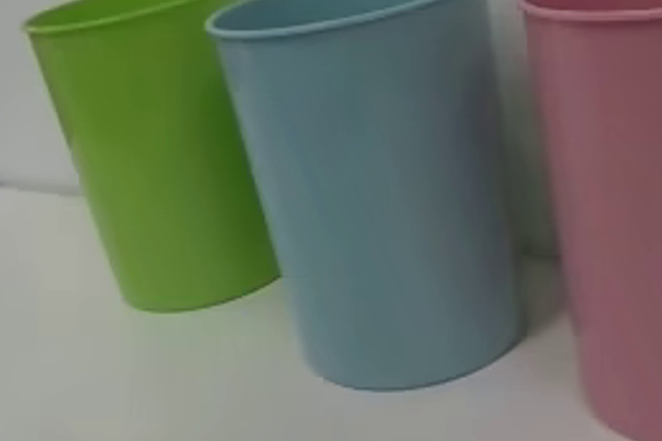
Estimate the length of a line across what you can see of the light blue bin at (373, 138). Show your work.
Physical size ≈ 13.8 cm
Opposite edges: (263, 198), (500, 161)
Apparent size = √((500 − 263)² + (198 − 161)²) = 240 px
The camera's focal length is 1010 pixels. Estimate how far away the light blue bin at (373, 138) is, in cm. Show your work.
Depth = focal length × physical size / apparent size = 1010 × 13.8 / 240 = 58.1 cm
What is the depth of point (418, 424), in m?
0.564
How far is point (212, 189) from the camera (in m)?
0.728
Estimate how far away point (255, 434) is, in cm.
58.5
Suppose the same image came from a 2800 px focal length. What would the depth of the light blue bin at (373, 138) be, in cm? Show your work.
Depth = focal length × physical size / apparent size = 2800 × 13.8 / 240 = 161.0 cm
